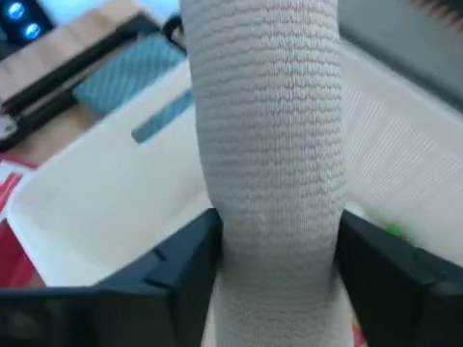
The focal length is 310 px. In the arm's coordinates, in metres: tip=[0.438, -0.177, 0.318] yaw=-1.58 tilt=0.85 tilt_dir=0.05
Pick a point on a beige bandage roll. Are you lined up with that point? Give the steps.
Beige bandage roll: at (269, 136)
Where the gripper would land, going straight down: (284, 227)
Offset right in the image ≈ -0.003 m
Offset up in the image ≈ 0.015 m
Image right, in the arm's axes = (cos(yaw), sin(yaw)) = (cos(-1.58), sin(-1.58)) = (-0.009, -1.000)
Image up, in the arm's axes = (-sin(yaw), cos(yaw)) = (1.000, -0.009)
Move = offset right × image right + offset up × image up = -0.003 × (-0.009, -1.000) + 0.015 × (1.000, -0.009) = (0.015, 0.003) m
Target = tip + move = (0.438, -0.177) + (0.015, 0.003) = (0.453, -0.174) m
Length of the move = √(0.015² + 0.003²) = 0.015 m
Lined up (within 0.02 m)? 0.015 < 0.02, so yes
